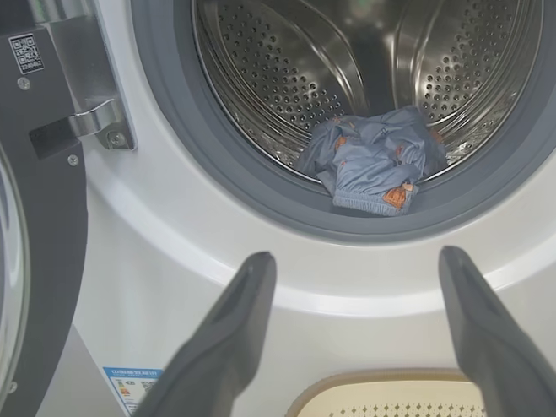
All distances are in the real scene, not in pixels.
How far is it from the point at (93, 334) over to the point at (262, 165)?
0.262 m

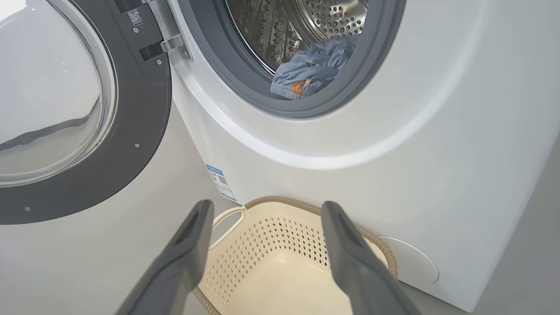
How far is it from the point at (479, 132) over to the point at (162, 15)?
0.466 m

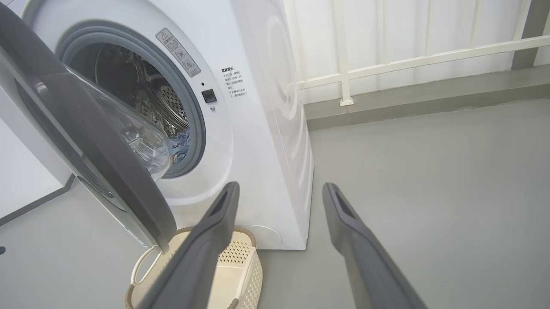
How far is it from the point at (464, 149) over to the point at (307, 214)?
0.663 m

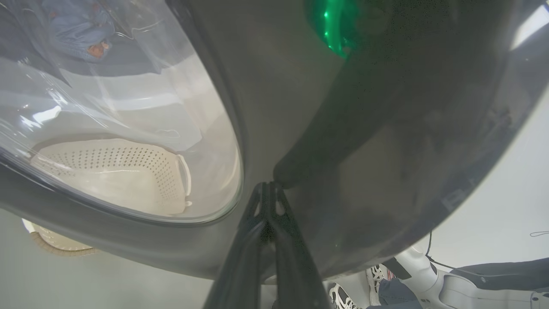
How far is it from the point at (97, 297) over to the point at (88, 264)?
0.075 m

